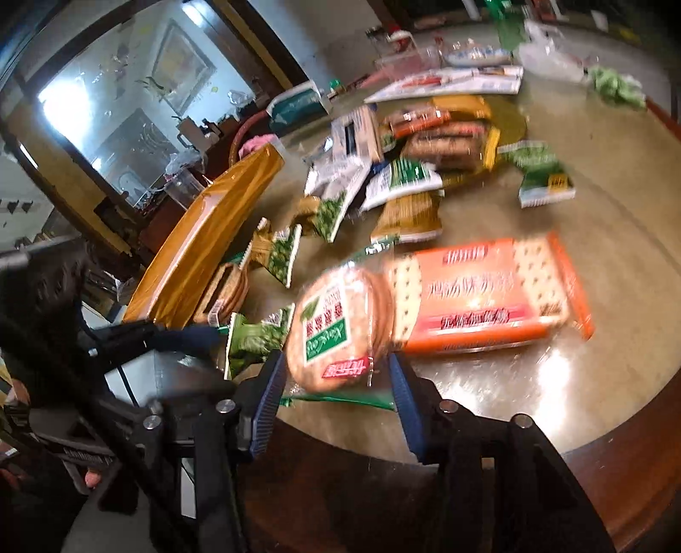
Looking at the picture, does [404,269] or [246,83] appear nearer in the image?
[404,269]

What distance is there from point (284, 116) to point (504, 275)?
0.600 m

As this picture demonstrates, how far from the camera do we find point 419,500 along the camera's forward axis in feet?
0.348

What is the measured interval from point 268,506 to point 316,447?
6.6 cm

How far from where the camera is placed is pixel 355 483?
12.9 cm

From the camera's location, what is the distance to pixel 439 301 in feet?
0.403

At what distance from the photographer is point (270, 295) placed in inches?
10.79

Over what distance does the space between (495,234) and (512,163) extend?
6.0cm

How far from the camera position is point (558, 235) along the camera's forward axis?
0.483 ft

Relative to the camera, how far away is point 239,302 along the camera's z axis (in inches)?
9.20

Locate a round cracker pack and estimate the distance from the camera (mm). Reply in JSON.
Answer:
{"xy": [340, 328], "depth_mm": 123}

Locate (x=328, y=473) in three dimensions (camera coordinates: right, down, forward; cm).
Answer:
(-0.6, 12.2, 14.1)

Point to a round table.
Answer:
(617, 263)

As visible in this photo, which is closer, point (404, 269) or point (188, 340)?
point (404, 269)

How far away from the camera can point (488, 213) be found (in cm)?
19.3

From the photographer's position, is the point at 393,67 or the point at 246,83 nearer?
the point at 393,67

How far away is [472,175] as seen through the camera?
202 mm

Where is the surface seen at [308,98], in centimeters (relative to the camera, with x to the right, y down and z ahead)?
(-6.6, -42.8, 47.9)

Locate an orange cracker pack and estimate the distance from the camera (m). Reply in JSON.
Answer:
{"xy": [485, 293], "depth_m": 0.112}

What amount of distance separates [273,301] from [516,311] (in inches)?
8.74
